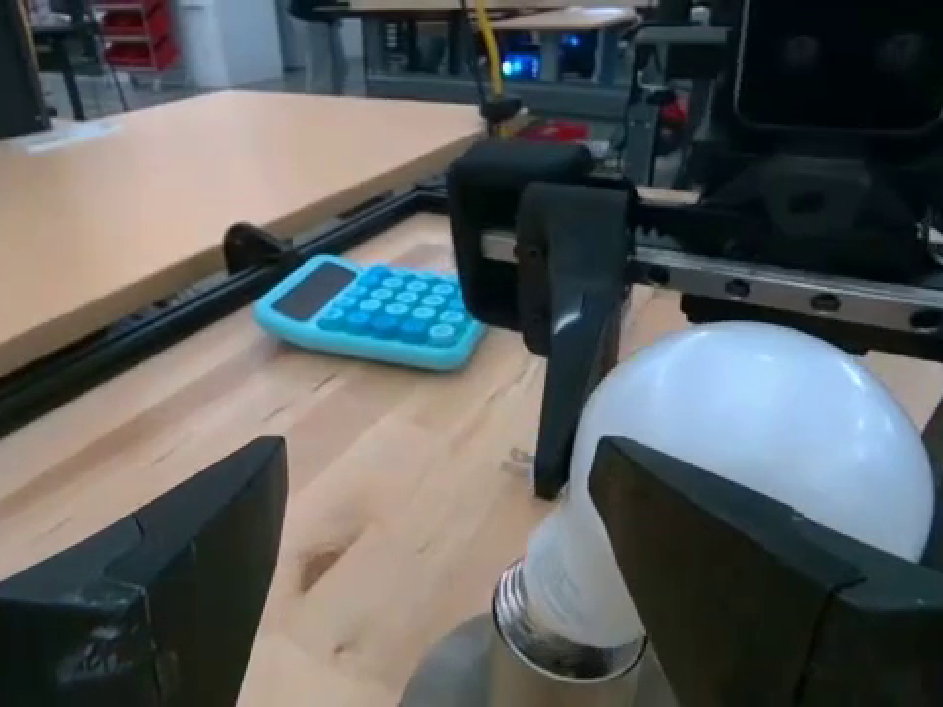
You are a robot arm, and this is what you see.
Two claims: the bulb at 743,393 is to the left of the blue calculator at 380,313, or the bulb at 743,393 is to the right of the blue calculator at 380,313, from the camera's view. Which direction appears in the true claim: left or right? Right
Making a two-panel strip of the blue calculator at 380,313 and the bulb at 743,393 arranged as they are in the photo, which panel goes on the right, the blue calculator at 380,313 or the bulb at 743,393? The bulb
